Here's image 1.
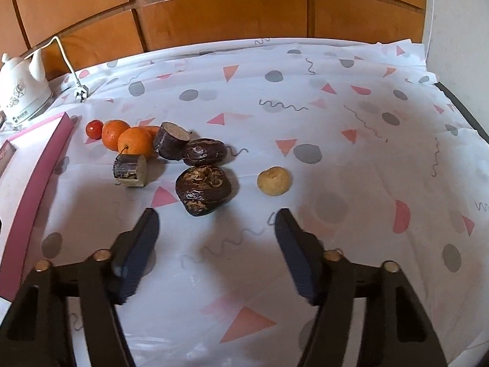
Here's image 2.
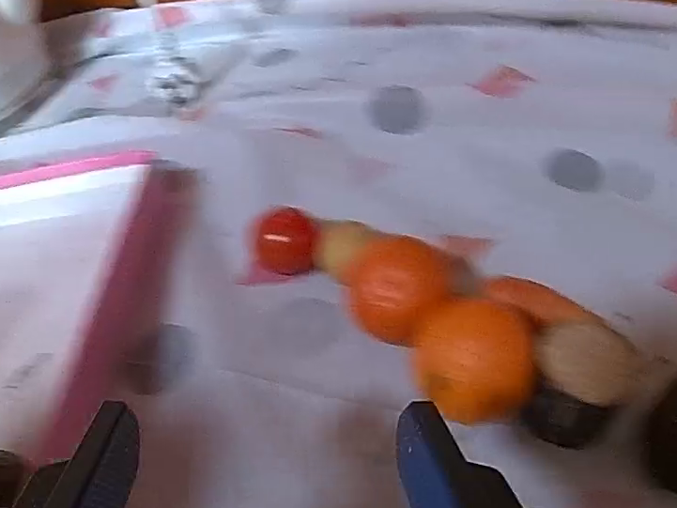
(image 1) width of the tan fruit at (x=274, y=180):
3.0 centimeters
